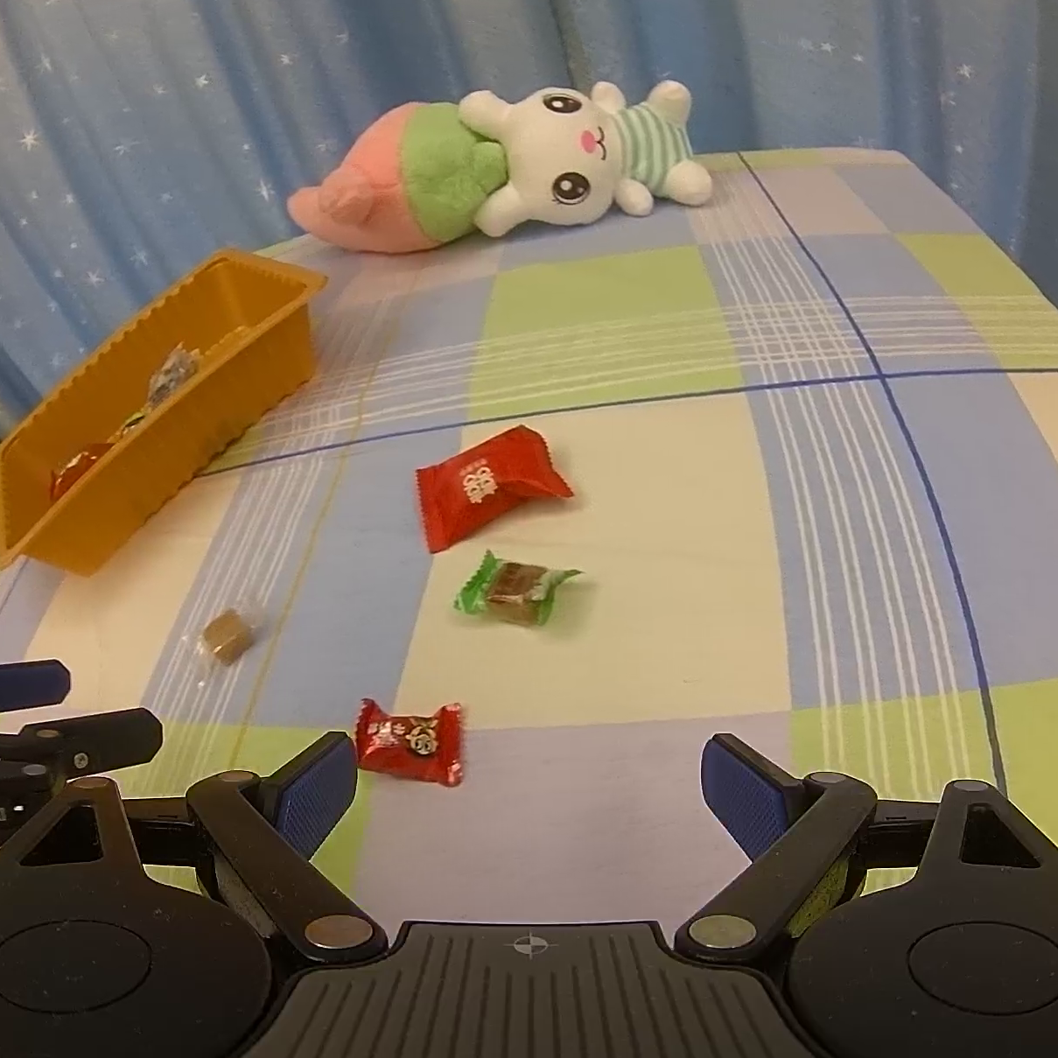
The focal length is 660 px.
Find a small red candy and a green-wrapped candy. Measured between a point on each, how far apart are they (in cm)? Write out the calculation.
Small red candy: at (479, 484), depth: about 27.7 cm
Green-wrapped candy: at (514, 591), depth: about 24.7 cm
Gap across the image: about 4.8 cm
Depth gap = 27.7 - 24.7 = 3.0 cm
Straight-line distance = sqrt(gap across the image^2 + depth gap^2) = sqrt(4.8^2 + 3.0^2) = 5.7 cm
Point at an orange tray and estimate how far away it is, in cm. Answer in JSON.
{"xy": [241, 310], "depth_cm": 48.1}
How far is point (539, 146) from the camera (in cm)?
41.1
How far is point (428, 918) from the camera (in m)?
0.192
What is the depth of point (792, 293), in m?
0.343
